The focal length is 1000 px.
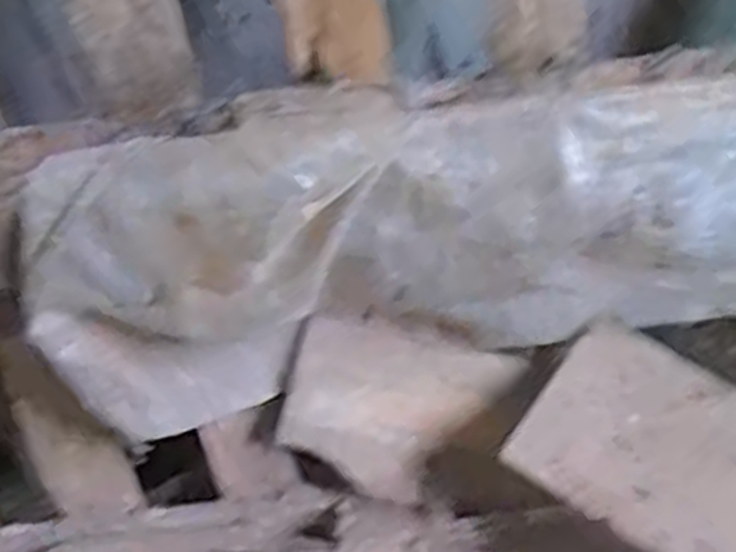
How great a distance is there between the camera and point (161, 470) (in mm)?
1341

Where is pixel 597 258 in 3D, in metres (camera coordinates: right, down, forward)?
(0.218, -0.017, 0.940)

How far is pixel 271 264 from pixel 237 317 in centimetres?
8.6

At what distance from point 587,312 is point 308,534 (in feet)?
1.379

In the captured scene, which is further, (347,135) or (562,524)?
(562,524)

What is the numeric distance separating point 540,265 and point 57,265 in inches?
17.06

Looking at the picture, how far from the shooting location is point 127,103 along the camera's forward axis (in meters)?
0.968

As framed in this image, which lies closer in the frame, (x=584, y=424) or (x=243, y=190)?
(x=243, y=190)

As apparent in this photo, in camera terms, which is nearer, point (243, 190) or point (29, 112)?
point (243, 190)

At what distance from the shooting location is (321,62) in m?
0.939

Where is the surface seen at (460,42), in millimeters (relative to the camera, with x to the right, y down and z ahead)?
(100, -250, 1080)

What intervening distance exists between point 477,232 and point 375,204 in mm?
96

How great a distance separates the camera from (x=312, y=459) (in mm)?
1149

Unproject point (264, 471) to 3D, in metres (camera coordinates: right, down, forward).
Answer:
(-0.118, 0.225, 1.162)

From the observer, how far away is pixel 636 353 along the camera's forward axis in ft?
3.353

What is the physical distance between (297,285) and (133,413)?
249mm

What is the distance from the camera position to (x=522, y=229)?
899 mm

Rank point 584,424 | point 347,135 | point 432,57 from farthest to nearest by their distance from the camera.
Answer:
point 432,57 > point 584,424 > point 347,135

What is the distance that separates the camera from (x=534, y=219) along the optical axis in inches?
35.11

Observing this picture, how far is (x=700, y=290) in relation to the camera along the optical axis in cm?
99.8

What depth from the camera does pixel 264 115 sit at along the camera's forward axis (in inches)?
35.02

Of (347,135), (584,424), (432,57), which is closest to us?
(347,135)

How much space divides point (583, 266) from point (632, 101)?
0.179 metres
